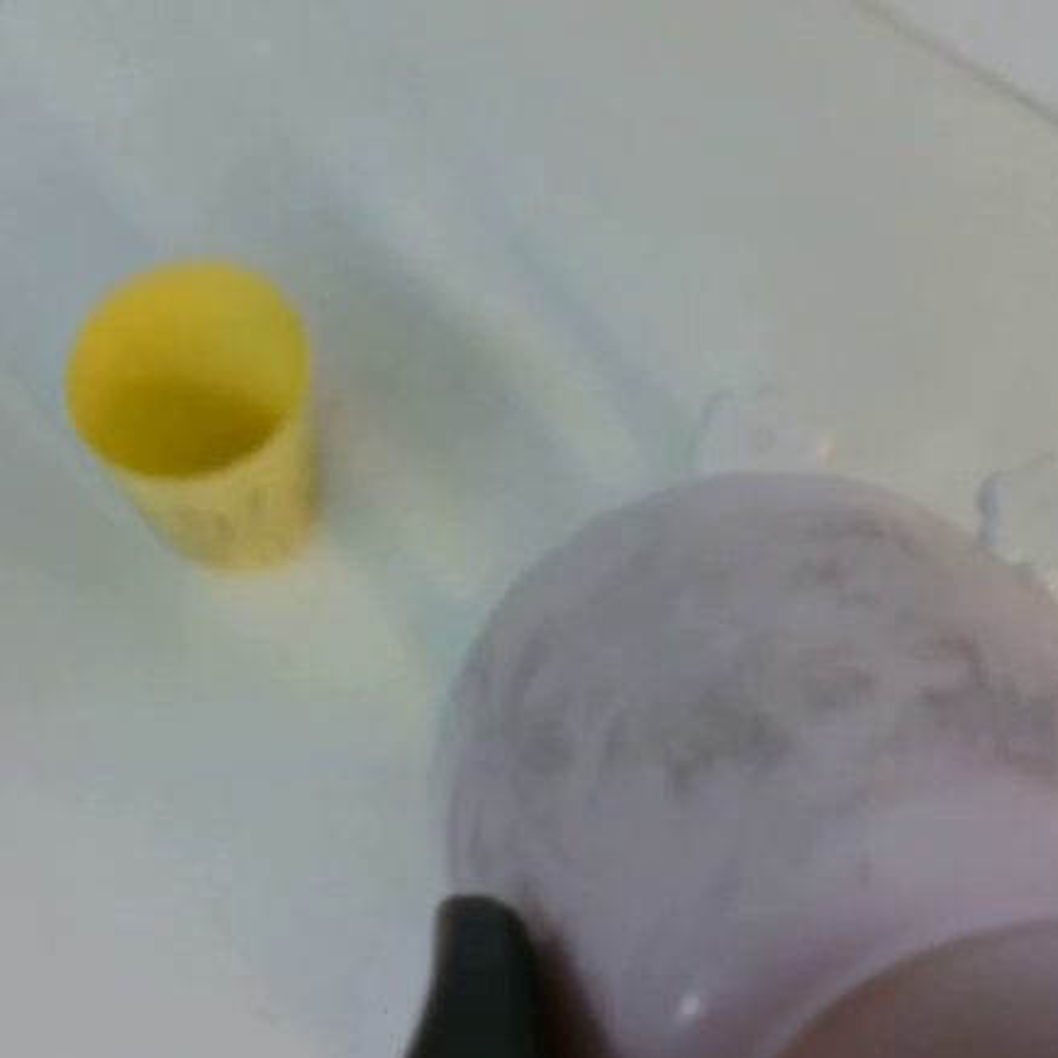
[request] Tell me the width of the yellow cup at [188, 371] in the real world. Give it in centimeters.
[reply] 7.4
[request] How much distance separates the camera from the yellow cup at [188, 371], in centimeters?
[reply] 49.2
